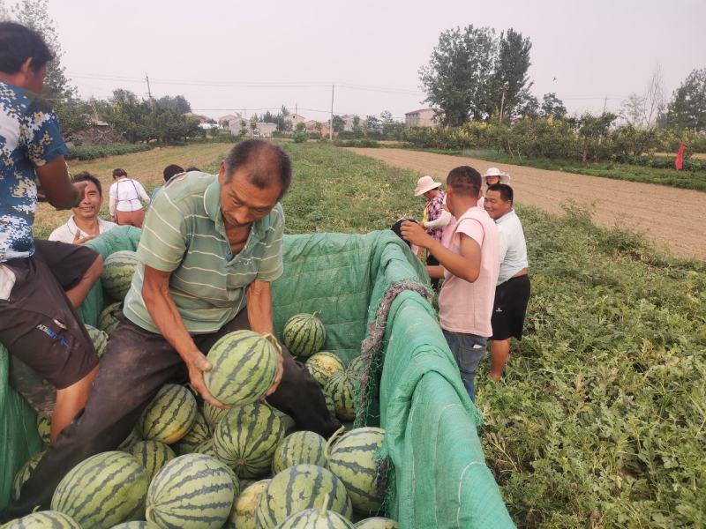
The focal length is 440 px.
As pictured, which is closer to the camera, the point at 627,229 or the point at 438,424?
the point at 438,424

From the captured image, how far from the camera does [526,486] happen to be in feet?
9.39

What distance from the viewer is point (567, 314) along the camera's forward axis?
5219 millimetres

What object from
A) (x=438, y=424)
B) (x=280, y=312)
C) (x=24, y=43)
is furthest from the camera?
(x=280, y=312)

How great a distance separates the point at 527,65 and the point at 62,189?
73341 mm

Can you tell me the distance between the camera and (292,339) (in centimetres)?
361

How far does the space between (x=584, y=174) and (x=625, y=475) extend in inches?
1106

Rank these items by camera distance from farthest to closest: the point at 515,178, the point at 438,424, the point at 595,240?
the point at 515,178, the point at 595,240, the point at 438,424

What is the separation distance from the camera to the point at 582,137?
99.7 feet

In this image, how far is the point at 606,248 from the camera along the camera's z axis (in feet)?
29.4

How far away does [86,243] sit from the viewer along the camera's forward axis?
3598 millimetres

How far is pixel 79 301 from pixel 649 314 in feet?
19.1

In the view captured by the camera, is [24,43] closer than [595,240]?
Yes

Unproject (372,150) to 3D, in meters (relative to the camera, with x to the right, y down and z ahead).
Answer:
(2.29, -13.20, 50.62)

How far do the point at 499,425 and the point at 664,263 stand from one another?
653 cm

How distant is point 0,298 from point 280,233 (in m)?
1.40

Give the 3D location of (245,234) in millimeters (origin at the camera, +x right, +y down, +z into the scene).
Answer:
(-595, -169, 2432)

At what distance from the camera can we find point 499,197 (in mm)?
4004

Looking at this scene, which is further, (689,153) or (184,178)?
(689,153)

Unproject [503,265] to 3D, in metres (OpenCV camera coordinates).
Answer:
(1.40, 0.01, 4.07)

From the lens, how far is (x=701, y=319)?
5277 millimetres

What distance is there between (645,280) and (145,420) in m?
6.88

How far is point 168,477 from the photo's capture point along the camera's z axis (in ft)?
6.17
